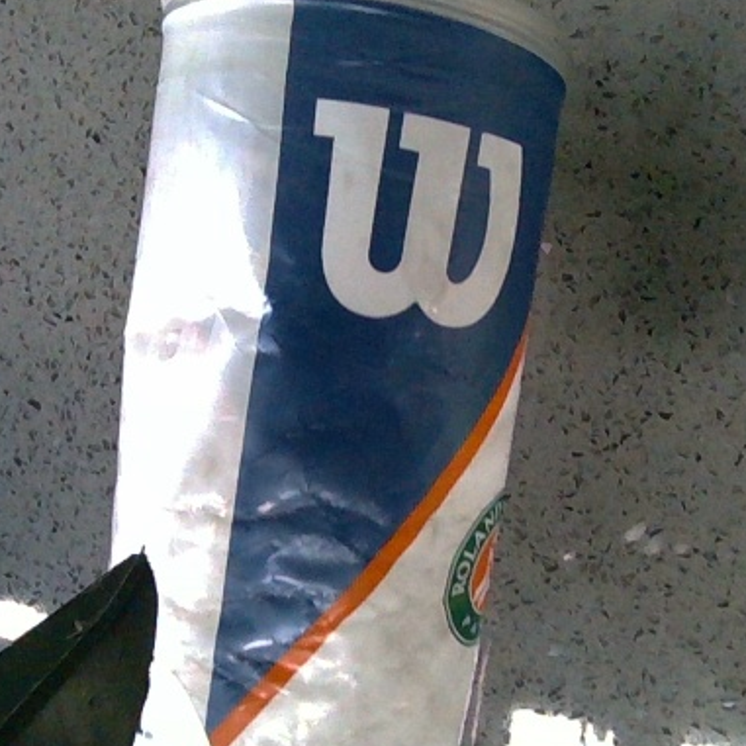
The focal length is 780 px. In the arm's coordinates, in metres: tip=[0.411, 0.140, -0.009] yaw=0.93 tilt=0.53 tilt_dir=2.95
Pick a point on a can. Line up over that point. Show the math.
Can: pixel (355, 112)
Going straight down, the gripper lands at: (498, 526)
Error right in the image: about -0.019 m
Error up in the image: about 0.064 m
Image right, in the arm's axes = (cos(yaw), sin(yaw)) = (cos(0.93), sin(0.93)) = (0.598, 0.802)
Image up, in the arm's axes = (-sin(yaw), cos(yaw)) = (-0.802, 0.598)
Move = error right * image right + error up * image up = -0.019 * (0.598, 0.802) + 0.064 * (-0.802, 0.598) = (-0.063, 0.023) m
Target = tip + move = (0.411, 0.140) + (-0.063, 0.023) = (0.348, 0.163) m
Length of the move = sqrt((-0.063)^2 + 0.023^2) = 0.067 m
Lined up before moving (within 0.02 m)? 0.067 >= 0.02, so no
